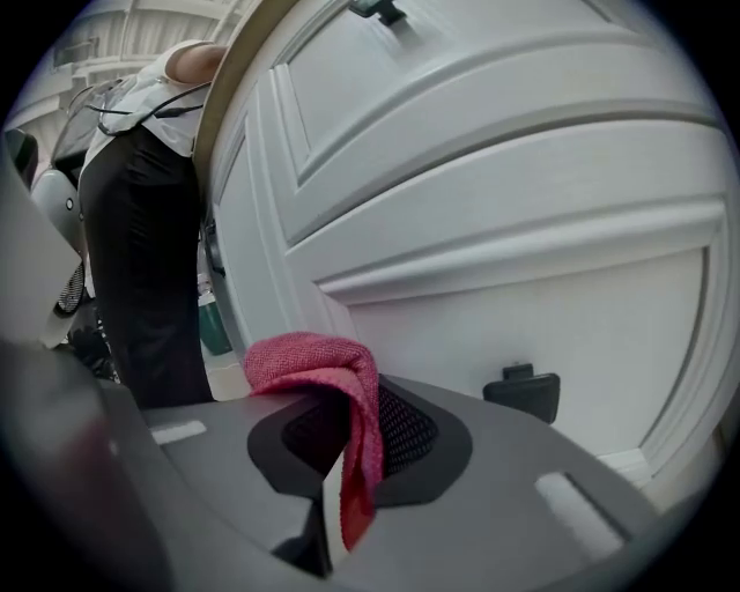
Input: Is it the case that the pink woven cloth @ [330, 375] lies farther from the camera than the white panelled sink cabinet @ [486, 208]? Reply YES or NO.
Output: YES.
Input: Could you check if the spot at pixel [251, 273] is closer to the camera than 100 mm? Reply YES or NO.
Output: NO.
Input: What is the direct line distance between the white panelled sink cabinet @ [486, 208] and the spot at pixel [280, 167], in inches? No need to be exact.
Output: About 6 in.
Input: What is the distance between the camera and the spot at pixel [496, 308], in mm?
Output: About 65 mm.
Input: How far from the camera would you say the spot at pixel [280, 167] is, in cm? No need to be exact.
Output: About 11 cm.
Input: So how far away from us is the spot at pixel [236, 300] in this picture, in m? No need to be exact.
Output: About 0.31 m.
